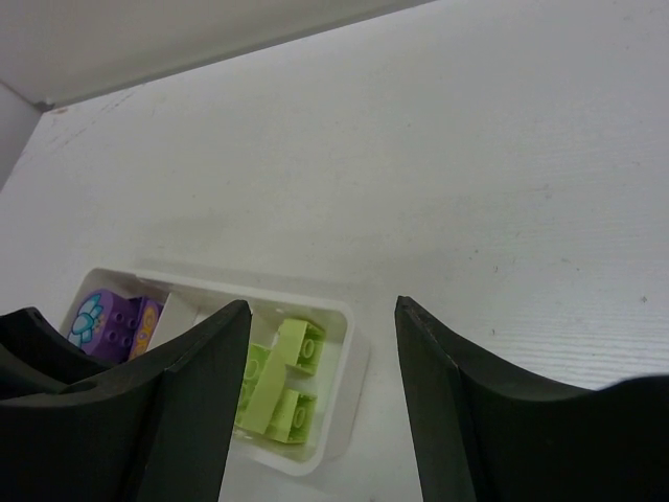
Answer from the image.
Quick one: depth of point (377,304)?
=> 12.1 inches
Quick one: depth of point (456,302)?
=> 11.2 inches
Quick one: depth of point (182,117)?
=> 20.5 inches
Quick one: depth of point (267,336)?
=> 12.4 inches
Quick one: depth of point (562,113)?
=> 12.3 inches
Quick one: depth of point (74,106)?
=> 26.3 inches
